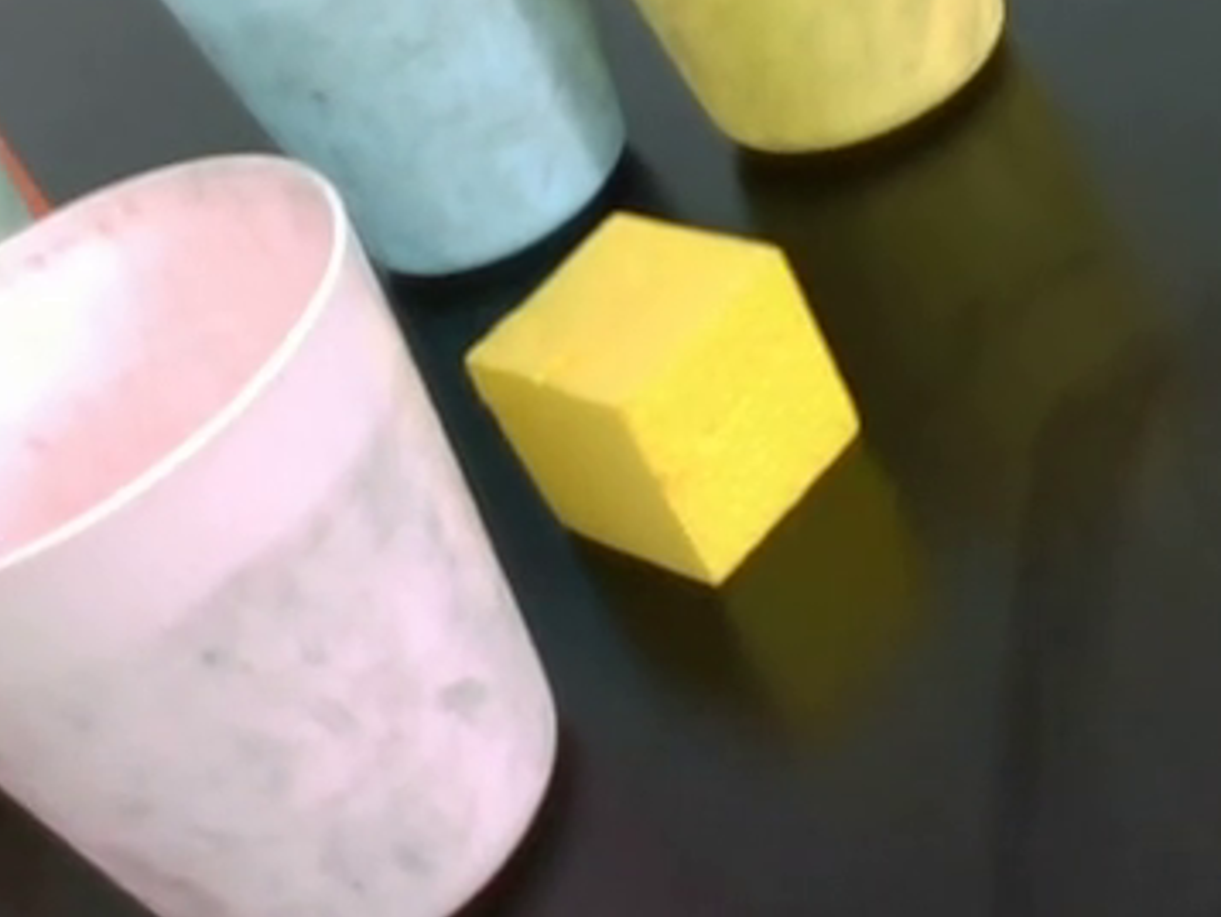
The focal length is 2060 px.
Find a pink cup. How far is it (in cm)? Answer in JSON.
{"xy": [169, 566], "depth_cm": 21.3}
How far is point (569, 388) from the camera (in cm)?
28.9
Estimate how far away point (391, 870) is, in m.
0.25
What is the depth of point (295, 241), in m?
0.27
